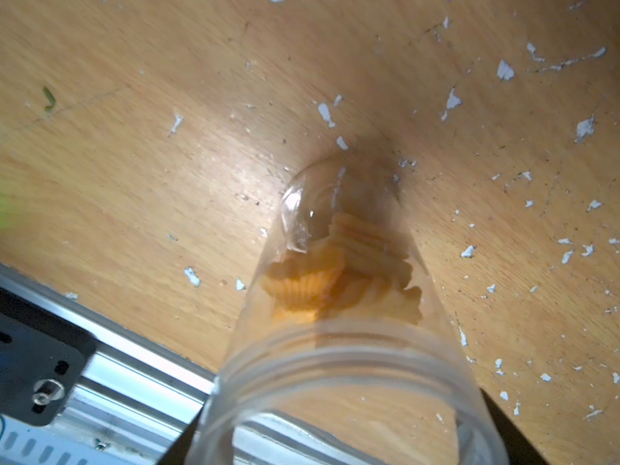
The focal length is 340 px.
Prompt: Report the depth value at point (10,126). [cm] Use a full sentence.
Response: Point (10,126) is at a depth of 16.0 centimetres.

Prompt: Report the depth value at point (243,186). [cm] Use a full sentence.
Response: Point (243,186) is at a depth of 16.7 centimetres.

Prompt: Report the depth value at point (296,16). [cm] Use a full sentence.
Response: Point (296,16) is at a depth of 13.5 centimetres.

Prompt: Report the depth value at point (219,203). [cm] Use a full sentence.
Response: Point (219,203) is at a depth of 17.1 centimetres.

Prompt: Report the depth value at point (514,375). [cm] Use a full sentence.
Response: Point (514,375) is at a depth of 21.4 centimetres.

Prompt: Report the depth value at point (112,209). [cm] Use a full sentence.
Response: Point (112,209) is at a depth of 17.5 centimetres.

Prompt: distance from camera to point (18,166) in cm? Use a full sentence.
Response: The depth of point (18,166) is 16.7 centimetres.

